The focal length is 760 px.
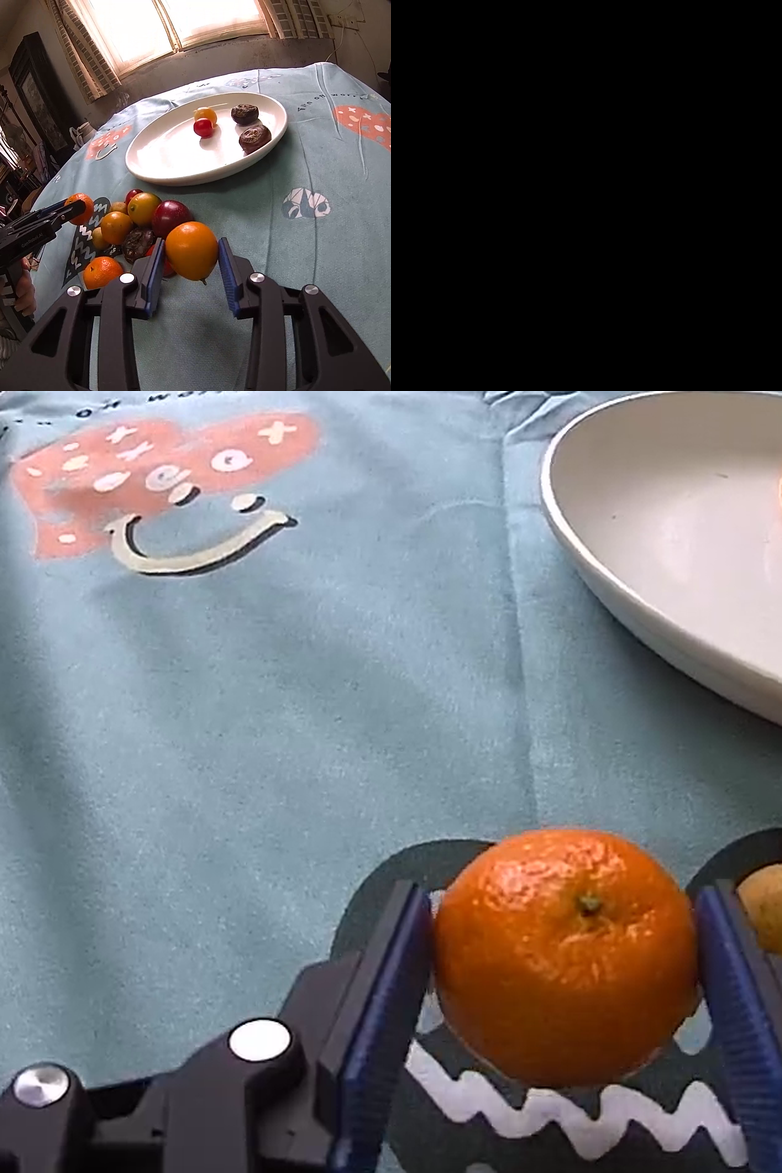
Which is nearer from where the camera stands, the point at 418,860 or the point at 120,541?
the point at 418,860

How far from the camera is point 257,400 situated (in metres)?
0.360

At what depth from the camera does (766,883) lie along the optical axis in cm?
15.0

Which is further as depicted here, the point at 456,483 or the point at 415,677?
the point at 456,483

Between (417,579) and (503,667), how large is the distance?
53 millimetres

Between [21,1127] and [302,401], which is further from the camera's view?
[302,401]

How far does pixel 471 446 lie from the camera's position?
1.048ft

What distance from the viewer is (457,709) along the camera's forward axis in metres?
0.217

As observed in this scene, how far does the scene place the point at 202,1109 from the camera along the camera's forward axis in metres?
0.074

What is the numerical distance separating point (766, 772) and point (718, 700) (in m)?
0.031

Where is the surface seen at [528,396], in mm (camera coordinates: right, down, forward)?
(64, -198, 352)

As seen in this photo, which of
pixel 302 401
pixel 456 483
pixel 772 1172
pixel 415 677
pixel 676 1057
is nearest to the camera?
pixel 772 1172

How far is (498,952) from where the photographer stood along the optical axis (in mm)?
110

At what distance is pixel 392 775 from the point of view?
20.3 cm

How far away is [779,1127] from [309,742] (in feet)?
0.540

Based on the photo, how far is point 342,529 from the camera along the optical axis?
0.277m

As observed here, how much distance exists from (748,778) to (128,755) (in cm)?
17.4

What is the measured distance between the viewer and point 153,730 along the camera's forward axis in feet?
0.711

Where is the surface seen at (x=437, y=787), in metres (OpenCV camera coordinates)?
(0.012, 0.002, 0.199)

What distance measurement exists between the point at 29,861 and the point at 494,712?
0.453ft

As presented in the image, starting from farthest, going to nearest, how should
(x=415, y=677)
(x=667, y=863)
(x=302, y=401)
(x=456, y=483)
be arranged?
1. (x=302, y=401)
2. (x=456, y=483)
3. (x=415, y=677)
4. (x=667, y=863)

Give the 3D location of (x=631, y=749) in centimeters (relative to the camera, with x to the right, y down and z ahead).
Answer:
(6.6, -0.9, 20.2)

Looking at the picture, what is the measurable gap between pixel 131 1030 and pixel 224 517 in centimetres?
20.2
